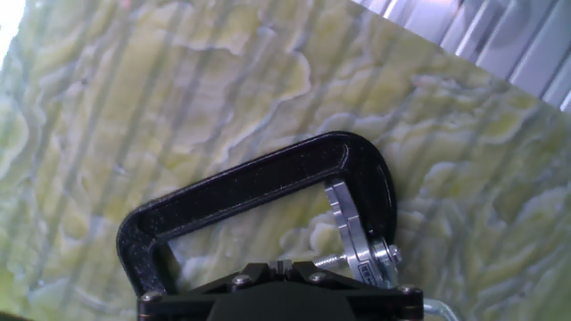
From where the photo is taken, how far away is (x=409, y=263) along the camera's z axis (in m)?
0.432

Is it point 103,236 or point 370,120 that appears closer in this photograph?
point 370,120

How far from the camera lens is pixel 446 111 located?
40.2 cm

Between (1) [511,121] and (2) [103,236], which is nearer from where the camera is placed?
(1) [511,121]

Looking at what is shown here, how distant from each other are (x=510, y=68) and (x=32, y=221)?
51.9 cm

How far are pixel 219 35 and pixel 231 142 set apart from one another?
106mm

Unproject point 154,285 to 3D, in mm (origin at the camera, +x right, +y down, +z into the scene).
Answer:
(-141, 137, 429)

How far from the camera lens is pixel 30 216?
43.7cm

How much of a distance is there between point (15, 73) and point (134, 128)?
13.0 centimetres

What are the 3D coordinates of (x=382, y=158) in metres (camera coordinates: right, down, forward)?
(0.093, 0.001, 0.398)

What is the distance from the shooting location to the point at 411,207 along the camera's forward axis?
421mm

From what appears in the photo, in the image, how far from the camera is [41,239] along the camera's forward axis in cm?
44.2

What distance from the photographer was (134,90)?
40.8 centimetres

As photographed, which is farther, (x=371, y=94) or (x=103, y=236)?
(x=103, y=236)

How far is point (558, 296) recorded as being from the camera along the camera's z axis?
43.4cm

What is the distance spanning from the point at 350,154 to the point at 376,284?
0.411ft

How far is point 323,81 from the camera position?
400mm

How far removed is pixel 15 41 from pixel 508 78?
0.489m

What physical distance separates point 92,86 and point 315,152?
0.770ft

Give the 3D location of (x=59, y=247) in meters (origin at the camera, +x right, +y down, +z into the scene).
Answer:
(-0.250, 0.099, 0.443)

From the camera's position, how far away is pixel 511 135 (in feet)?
1.325
